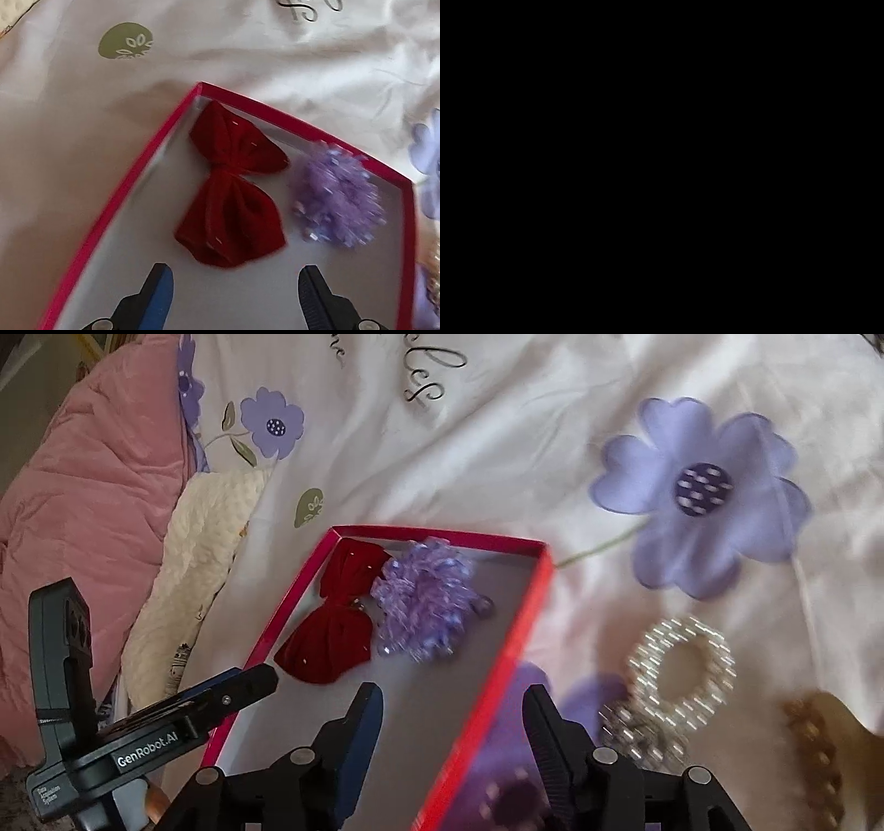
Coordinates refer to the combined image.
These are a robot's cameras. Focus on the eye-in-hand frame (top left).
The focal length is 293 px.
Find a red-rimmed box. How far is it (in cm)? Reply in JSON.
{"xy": [107, 217], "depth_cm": 15.9}
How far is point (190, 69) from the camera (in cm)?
24.6
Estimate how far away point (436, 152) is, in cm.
29.6
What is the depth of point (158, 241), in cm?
18.2
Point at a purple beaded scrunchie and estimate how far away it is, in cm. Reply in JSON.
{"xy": [339, 198], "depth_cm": 19.7}
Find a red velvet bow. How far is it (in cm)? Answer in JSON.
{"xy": [233, 193], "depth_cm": 19.2}
